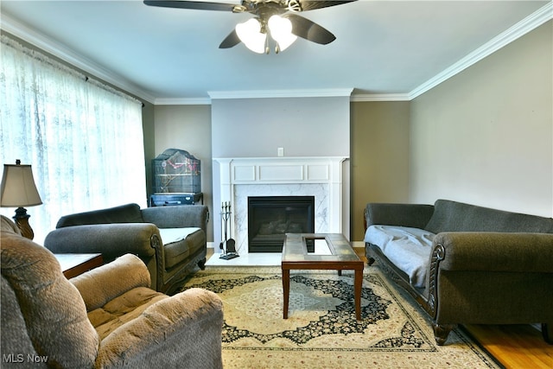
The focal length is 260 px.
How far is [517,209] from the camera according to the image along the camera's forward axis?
2.26m

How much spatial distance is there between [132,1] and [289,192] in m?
2.80

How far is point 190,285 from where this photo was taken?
2.78m

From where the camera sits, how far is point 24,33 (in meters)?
2.11

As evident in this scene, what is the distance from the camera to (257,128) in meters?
3.95

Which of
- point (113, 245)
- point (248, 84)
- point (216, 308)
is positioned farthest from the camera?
point (248, 84)

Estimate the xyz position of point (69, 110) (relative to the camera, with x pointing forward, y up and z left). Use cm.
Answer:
(248, 70, 194)

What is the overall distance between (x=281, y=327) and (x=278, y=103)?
2.98m

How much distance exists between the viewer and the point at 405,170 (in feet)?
13.6

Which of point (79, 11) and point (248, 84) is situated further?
point (248, 84)

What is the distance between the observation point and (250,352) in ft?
5.66

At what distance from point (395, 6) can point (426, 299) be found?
2096mm

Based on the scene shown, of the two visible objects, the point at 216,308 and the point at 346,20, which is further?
the point at 346,20

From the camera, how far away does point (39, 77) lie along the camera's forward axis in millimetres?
2174

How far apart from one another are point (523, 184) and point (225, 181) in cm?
330

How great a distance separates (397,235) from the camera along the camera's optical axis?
279 cm

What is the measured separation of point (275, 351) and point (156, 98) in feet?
12.8

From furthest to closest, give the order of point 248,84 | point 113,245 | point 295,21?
point 248,84 → point 113,245 → point 295,21

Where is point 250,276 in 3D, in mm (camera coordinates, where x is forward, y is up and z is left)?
(2971, -1037, 296)

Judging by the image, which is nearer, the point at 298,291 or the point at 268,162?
the point at 298,291

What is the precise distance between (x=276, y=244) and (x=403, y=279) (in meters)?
2.01

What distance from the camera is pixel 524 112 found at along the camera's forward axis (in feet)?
7.14

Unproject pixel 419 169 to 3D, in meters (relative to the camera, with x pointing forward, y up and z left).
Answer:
(3.88, 0.22, -2.10)
